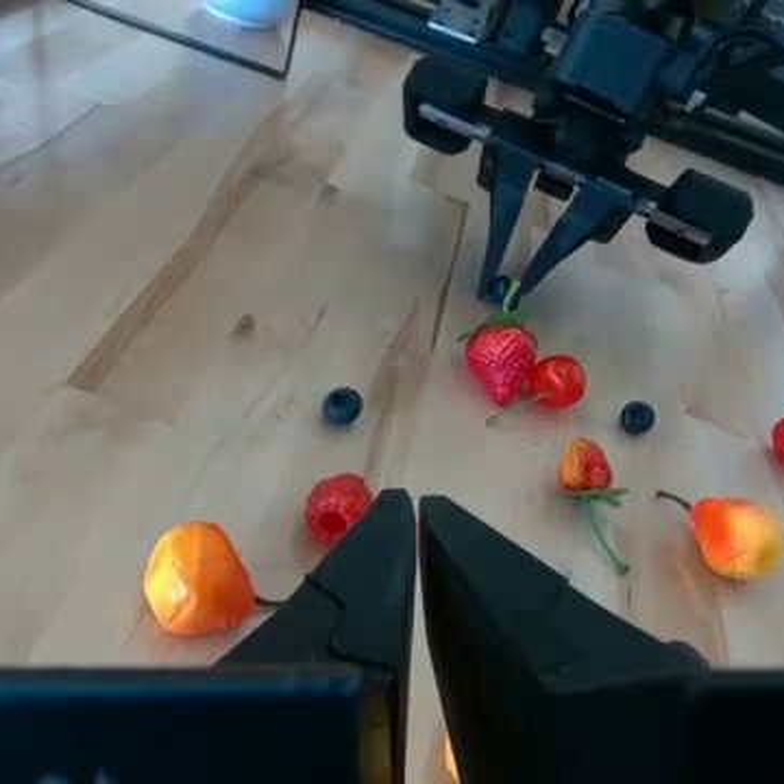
What's the sideways correction so the jaws line up with the dark berry at pixel column 343, row 399? I need it in cm.
left: 1.5cm
Looking down the gripper's axis, how far ahead of the tips is the dark berry at pixel column 343, row 399?
1. 12.0cm
2. 8.0cm
3. 18.0cm
3
